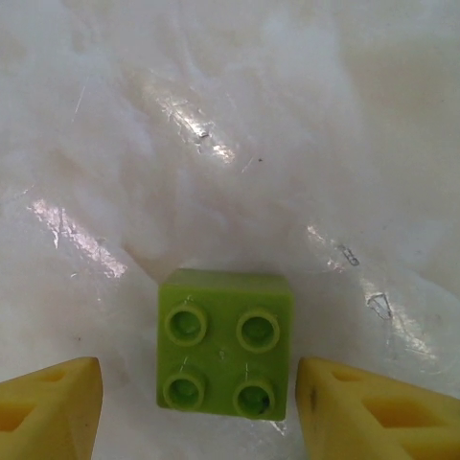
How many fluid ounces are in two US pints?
32 fluid ounces
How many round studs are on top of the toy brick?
Four studs
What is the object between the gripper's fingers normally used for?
Building things in play
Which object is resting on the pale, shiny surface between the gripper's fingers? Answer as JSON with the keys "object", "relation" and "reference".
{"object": "toy brick", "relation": "on", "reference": "pale shiny surface"}
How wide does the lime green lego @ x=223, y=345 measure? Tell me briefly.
31 millimetres, roughly.
